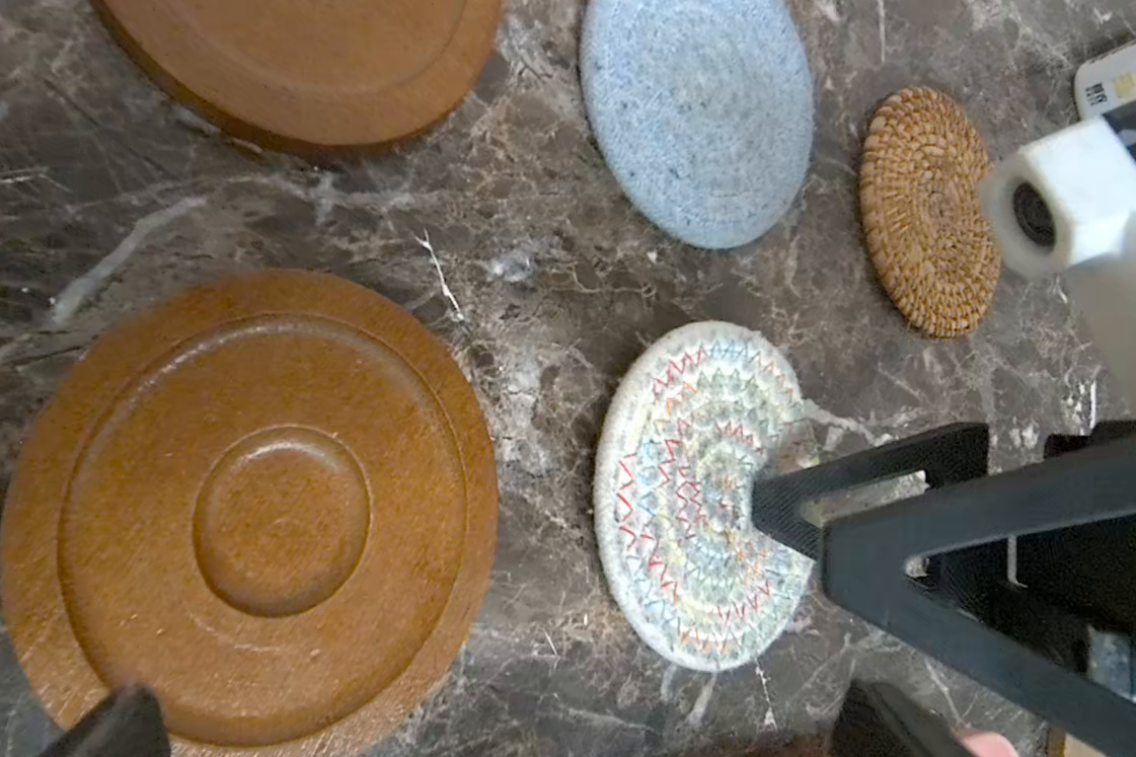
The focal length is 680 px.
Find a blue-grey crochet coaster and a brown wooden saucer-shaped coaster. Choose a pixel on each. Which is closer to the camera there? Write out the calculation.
Blue-grey crochet coaster: at (688, 54), depth ≈ 23.6 cm
Brown wooden saucer-shaped coaster: at (249, 548), depth ≈ 15.7 cm
Comparison: 15.7 < 23.6
Answer: brown wooden saucer-shaped coaster
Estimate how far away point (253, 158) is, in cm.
17.0
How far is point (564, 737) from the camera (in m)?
0.201
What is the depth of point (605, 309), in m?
0.219
